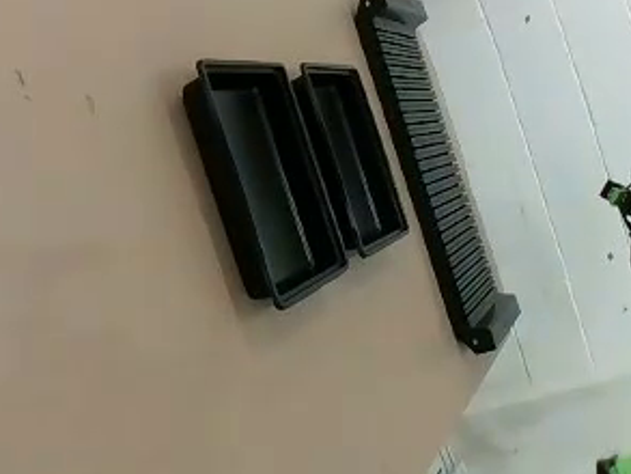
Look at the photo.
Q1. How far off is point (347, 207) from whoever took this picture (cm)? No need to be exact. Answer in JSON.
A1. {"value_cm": 73}

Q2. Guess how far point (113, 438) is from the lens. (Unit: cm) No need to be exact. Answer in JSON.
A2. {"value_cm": 41}

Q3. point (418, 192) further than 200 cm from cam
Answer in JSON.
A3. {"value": false}

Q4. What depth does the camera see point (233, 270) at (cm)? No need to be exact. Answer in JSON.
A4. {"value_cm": 57}

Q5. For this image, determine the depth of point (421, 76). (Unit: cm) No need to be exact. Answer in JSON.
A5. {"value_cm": 106}

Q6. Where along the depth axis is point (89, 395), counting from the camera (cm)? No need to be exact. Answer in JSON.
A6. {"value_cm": 41}

